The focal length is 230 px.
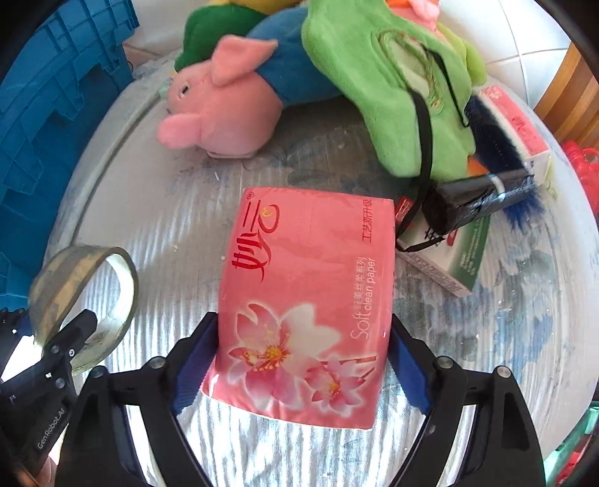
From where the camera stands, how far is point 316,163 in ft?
0.665

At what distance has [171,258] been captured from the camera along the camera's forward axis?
0.582 feet

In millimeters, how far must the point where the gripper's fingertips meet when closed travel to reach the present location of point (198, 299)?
87

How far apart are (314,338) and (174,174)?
8.43 inches

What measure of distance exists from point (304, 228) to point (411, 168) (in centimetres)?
11.4

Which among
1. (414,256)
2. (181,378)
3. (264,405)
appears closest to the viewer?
(181,378)

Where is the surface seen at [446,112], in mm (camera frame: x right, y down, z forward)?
(152, -146, 168)

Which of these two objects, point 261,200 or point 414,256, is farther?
point 414,256

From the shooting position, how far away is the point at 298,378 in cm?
9.2

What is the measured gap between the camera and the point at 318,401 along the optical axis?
0.088 m

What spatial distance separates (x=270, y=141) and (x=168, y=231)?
133 mm

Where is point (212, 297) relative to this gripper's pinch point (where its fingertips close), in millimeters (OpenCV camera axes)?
(-68, -3, 37)

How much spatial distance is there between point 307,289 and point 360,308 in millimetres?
25

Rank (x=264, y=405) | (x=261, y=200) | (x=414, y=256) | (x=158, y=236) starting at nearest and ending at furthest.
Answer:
(x=264, y=405), (x=261, y=200), (x=414, y=256), (x=158, y=236)

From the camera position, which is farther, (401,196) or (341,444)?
(401,196)

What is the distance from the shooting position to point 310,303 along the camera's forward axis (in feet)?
0.327

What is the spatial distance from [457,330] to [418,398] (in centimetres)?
12.3

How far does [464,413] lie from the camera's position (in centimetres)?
12.6

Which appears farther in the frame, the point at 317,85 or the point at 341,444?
the point at 317,85

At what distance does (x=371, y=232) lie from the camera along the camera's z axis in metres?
0.105

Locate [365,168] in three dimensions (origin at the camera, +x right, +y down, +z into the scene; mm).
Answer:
(63, -81, 200)

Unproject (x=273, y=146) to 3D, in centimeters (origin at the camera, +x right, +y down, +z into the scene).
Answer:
(-2.6, -10.7, 21.1)

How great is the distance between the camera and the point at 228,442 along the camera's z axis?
0.128 m

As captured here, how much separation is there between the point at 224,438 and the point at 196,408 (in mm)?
32

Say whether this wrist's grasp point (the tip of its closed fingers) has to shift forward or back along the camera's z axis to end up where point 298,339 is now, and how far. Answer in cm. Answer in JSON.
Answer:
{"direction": "back", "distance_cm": 3.3}

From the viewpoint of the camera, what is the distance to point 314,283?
0.335ft

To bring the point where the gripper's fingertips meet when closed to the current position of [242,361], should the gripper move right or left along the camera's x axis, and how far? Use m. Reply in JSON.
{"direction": "left", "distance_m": 0.027}
